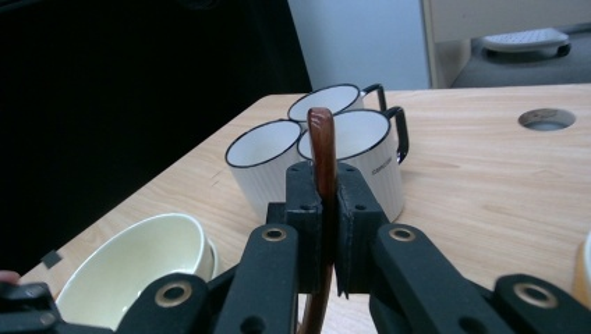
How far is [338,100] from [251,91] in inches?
55.94

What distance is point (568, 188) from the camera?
0.853ft

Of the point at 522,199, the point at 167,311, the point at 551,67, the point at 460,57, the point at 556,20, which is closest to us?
the point at 167,311

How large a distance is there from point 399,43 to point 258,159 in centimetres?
139.5

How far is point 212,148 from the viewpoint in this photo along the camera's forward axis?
595 millimetres

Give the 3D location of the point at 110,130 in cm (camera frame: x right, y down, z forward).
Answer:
(-73.7, -14.7, 120.8)

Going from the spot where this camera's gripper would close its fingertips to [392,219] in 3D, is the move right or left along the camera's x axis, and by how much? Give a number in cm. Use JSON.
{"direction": "right", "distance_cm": 8.4}

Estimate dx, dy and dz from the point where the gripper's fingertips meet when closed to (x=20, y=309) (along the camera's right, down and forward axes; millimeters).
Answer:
(-149, 67, 42)

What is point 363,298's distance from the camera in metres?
0.24

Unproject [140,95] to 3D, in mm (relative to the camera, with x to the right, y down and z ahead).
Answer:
(-653, -303, 1275)

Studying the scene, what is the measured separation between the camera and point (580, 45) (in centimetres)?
150.3

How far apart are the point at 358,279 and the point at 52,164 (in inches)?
53.08

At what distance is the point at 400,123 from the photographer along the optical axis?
1.033 feet

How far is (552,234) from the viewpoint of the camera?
23.2cm

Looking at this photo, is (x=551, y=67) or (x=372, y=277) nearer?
(x=372, y=277)

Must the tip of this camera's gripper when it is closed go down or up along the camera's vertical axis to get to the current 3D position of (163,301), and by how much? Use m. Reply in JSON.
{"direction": "down", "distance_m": 0.017}

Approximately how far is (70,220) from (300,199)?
138.0 centimetres

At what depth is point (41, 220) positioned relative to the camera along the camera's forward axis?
1081mm

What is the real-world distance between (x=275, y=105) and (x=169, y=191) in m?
0.29

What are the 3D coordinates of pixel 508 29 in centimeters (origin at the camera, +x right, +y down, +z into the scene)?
(85.9, -55.1, 120.7)

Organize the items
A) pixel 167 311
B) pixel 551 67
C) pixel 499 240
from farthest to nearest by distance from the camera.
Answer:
pixel 551 67, pixel 499 240, pixel 167 311

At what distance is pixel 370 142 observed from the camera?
29.9 centimetres

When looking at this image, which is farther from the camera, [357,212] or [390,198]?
[390,198]

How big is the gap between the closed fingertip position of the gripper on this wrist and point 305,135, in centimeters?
19.0

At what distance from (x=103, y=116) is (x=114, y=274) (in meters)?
1.13

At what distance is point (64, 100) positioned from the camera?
109.0cm

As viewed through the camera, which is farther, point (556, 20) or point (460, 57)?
point (460, 57)
